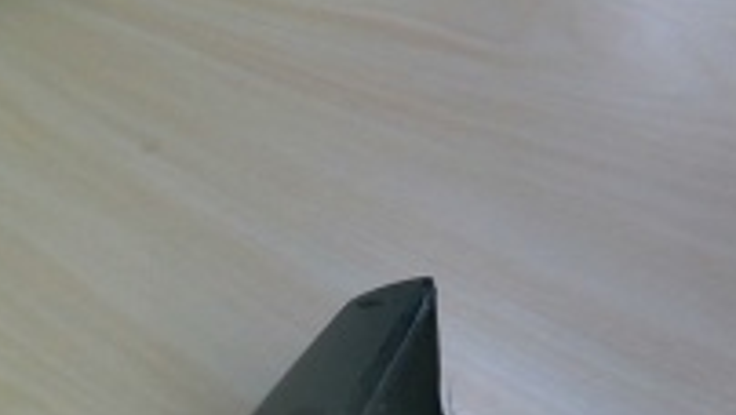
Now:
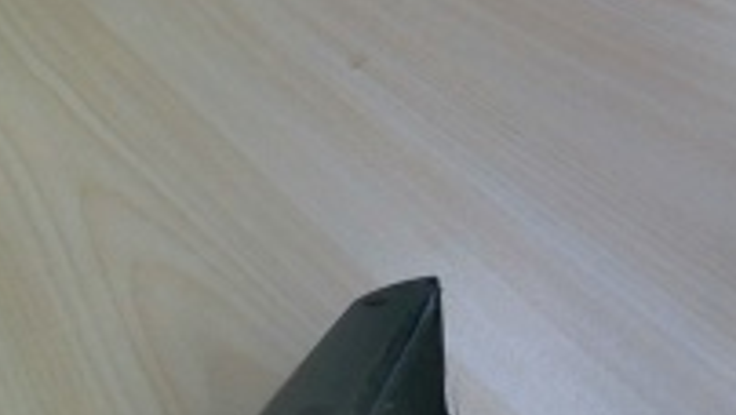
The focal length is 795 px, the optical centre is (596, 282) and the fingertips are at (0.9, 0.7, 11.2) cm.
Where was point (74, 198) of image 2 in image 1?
out of view
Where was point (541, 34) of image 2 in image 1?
[327, 97]
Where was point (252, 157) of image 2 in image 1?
[47, 251]
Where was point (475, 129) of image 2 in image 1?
[268, 193]
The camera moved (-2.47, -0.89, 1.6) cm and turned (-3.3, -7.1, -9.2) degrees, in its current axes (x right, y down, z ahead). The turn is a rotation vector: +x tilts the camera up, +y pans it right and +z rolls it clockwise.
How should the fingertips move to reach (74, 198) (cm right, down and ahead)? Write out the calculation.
Match in image 1: out of view, so can't triangulate
Estimated depth ~ 21.5 cm
Right of the camera = (x - centre x) * depth / focal length = (74 - 596) * 21.5 / 795 = -14.1 cm
Down from the camera = (y - centre y) * depth / focal length = (198 - 282) * 21.5 / 795 = -2.3 cm
Offset = (right, down, depth) - fingertips = (-14.1, -2.3, 21.5) - (0.9, 0.7, 11.2) = (-15.0, -3.0, 10.3) cm
Would the fingertips close on that exact spot? no
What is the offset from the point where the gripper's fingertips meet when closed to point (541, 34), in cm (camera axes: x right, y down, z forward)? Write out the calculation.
Match in image 1: (327, 97)
Lens distortion: small
Corrected for the turn = (327, 97) rotated by (3.3, 7.1, 9.2) degrees = (465, 22)
Shift in x = 465 - 541 = -76 px
Pixels from centre = 465 - 596 = -131 px
Depth = (focal length * move right - pixels from centre * move ahead) / shift = (795 * (-2.47) - (-131) * 1.6) / (-76) = (-1963.65 - (-209.6)) / (-76) = -1754.05 / (-76) = 23.1 cm
Right of the camera = (x - centre x) * depth / focal length = (541 - 596) * 23.1 / 795 = -1.6 cm
Down from the camera = (y - centre y) * depth / focal length = (34 - 282) * 23.1 / 795 = -7.2 cm
Offset = (right, down, depth) - fingertips = (-1.6, -7.2, 23.1) - (0.9, 0.7, 11.2) = (-2.5, -7.9, 11.9) cm
Would the fingertips close on that exact spot? no
